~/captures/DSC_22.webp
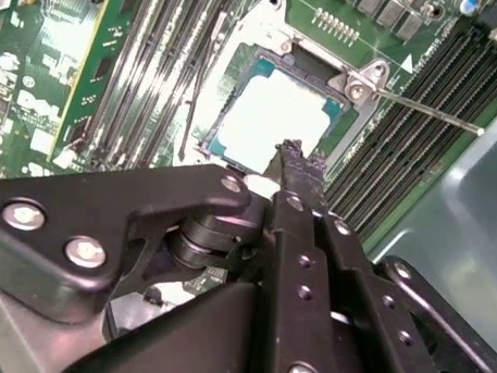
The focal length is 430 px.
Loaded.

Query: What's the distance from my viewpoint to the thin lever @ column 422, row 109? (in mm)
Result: roughly 161 millimeters
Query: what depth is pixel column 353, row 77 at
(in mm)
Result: roughly 196 millimeters
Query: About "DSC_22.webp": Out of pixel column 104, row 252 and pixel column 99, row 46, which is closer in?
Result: pixel column 104, row 252
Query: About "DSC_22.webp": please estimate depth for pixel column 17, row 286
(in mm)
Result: roughly 66 millimeters
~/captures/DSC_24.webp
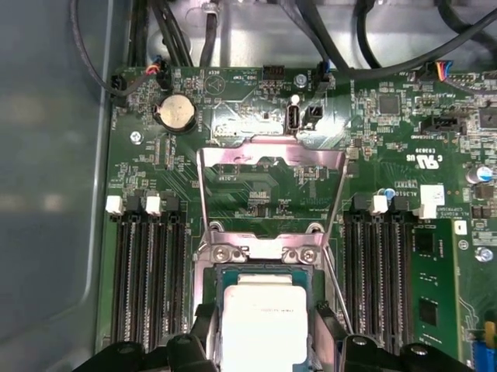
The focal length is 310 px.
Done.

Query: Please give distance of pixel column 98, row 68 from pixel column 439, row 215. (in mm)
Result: roughly 206 millimeters
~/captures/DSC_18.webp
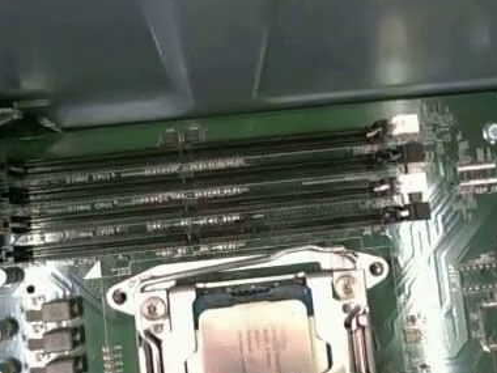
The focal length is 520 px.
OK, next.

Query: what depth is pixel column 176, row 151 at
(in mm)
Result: roughly 192 millimeters
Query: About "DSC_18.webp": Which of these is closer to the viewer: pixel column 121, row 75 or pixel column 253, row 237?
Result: pixel column 121, row 75
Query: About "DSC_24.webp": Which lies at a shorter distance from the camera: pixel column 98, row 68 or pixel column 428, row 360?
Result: pixel column 428, row 360
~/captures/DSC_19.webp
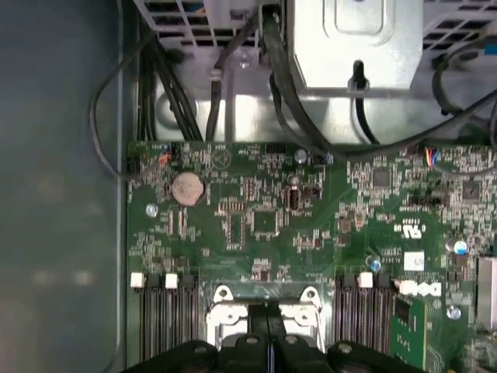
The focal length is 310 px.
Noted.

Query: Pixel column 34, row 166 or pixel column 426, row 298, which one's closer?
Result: pixel column 34, row 166
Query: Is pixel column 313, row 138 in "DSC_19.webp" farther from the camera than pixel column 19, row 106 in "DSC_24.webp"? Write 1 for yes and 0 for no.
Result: 1
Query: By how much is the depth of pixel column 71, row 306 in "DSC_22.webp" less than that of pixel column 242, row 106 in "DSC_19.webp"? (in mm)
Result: 145 millimeters
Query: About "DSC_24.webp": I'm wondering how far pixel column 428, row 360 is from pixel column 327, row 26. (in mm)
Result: roughly 192 millimeters
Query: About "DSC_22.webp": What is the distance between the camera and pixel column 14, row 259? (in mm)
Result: roughly 65 millimeters
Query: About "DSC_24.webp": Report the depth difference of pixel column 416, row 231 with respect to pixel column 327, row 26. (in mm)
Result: roughly -43 millimeters
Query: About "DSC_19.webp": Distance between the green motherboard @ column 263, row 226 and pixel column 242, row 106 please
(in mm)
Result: roughly 82 millimeters
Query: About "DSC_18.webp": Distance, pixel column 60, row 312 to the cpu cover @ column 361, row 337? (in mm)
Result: roughly 106 millimeters
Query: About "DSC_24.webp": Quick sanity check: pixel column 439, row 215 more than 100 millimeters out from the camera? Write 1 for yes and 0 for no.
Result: 1
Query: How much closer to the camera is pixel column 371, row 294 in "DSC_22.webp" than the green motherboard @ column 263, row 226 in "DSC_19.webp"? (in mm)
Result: 105 millimeters
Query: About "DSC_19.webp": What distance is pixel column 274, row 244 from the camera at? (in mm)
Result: roughly 197 millimeters
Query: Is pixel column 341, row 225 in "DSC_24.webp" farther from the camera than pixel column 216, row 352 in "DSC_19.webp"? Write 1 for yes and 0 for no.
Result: 1
